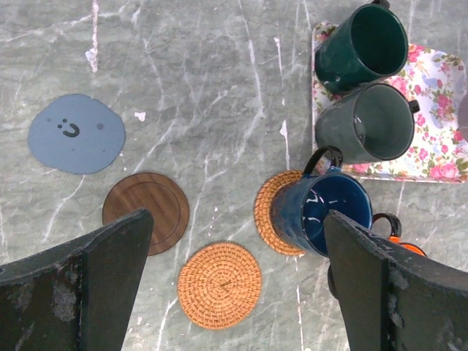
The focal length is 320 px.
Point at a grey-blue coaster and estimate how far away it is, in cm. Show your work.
Position in the image: (76, 133)
Endpoints: (66, 171), (88, 96)
Span in the image = sqrt((88 - 66)^2 + (171 - 96)^2) = 78 px
Actual span ≈ 8.2 cm
Distance = focal length * actual span / span in the image = 320 * 8.2 / 78 = 33.6 cm
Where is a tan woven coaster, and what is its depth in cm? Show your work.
Position in the image: (219, 284)
Endpoints: (188, 316), (251, 254)
Span in the image = sqrt((251 - 188)^2 + (316 - 254)^2) = 88 px
Actual span ≈ 9.8 cm
Distance = focal length * actual span / span in the image = 320 * 9.8 / 88 = 35.6 cm
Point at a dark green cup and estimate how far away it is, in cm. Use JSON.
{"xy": [367, 40], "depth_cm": 41.3}
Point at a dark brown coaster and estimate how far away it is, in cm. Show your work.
Position in the image: (148, 190)
Endpoints: (114, 186), (183, 233)
Span in the image = sqrt((183 - 114)^2 + (233 - 186)^2) = 83 px
Actual span ≈ 9.0 cm
Distance = focal length * actual span / span in the image = 320 * 9.0 / 83 = 34.7 cm
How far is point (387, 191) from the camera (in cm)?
46.8
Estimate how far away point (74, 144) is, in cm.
32.5
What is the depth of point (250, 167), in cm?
39.4
